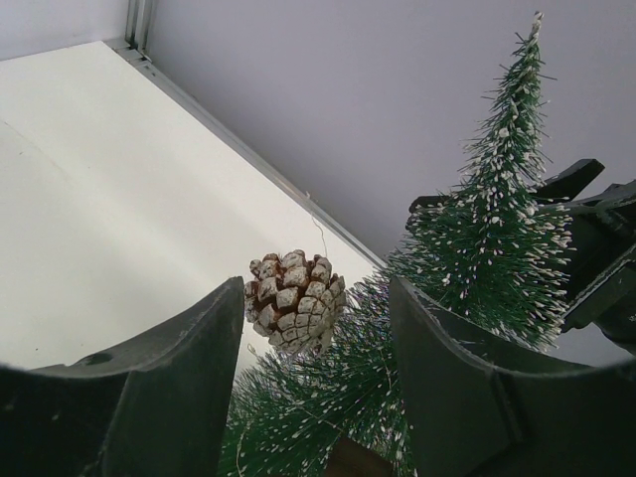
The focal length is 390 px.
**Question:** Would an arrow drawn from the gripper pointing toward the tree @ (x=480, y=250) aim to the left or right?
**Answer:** right

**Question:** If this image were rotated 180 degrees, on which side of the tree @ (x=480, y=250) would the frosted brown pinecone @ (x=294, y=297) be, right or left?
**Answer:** right

